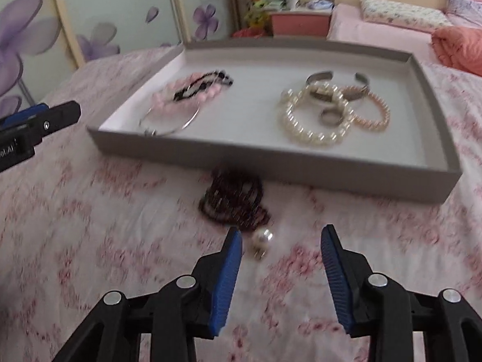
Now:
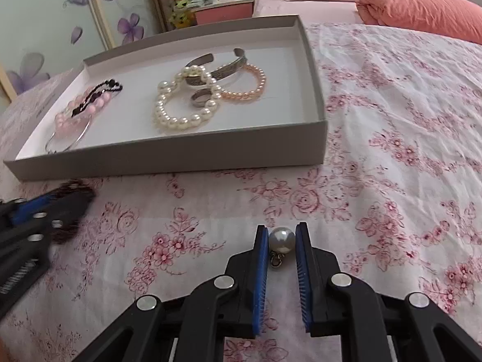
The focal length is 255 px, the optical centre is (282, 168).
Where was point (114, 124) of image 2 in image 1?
[230, 119]
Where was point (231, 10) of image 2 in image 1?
[307, 19]
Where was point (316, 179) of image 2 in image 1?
[437, 216]
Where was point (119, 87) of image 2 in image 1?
[229, 81]
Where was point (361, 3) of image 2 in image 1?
[436, 36]
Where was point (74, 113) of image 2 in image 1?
[177, 96]
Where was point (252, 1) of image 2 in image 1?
[329, 15]
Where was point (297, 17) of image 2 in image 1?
[410, 55]
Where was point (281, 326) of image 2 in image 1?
hidden
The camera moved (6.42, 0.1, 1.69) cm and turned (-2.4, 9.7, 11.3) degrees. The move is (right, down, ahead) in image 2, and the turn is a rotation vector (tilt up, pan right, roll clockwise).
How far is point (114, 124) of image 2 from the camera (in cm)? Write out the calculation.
Match in image 1: (230, 119)
Lens distortion: too large to triangulate
Depth ≈ 20.2 cm
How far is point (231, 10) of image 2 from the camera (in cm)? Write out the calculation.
Match in image 1: (307, 19)
Lens distortion: too large to triangulate
Depth ≈ 154.5 cm
